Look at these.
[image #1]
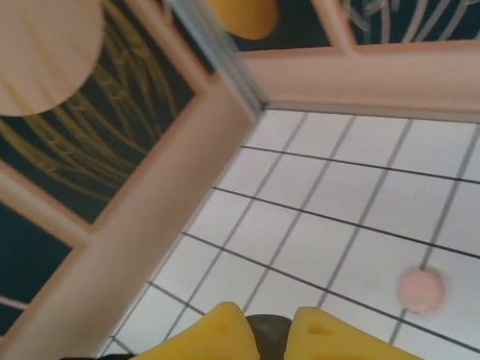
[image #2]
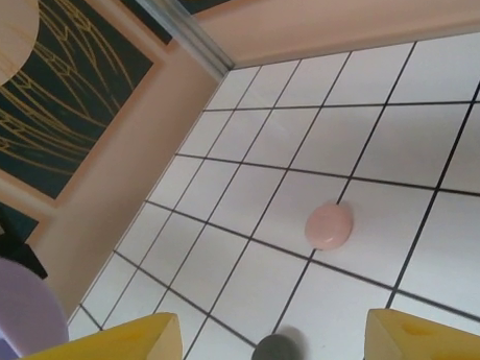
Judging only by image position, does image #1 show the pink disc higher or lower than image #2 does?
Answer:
lower
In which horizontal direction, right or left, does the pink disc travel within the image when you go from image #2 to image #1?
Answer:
right
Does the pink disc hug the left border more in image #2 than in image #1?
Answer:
yes
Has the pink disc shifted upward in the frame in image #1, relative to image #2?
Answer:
no
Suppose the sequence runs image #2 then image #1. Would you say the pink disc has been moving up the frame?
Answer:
no
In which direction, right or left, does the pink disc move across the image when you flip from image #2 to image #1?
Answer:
right
